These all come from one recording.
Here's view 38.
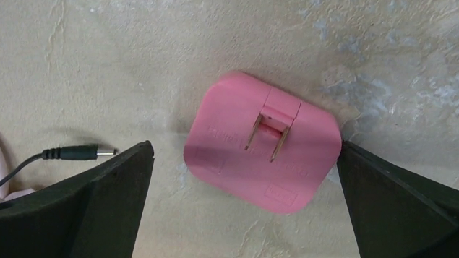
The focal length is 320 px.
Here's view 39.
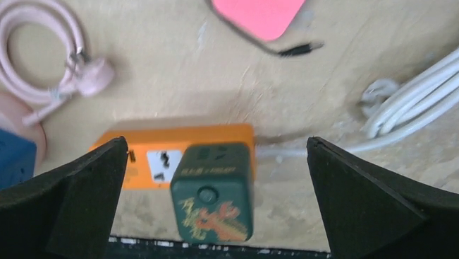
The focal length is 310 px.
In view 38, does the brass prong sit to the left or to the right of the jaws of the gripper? right
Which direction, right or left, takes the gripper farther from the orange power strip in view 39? right
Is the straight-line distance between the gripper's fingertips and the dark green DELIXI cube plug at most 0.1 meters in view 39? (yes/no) yes
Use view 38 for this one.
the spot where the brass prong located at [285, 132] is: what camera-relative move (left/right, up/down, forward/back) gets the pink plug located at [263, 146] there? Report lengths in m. 0.009 meters to the right / 0.006 meters up / 0.004 meters back
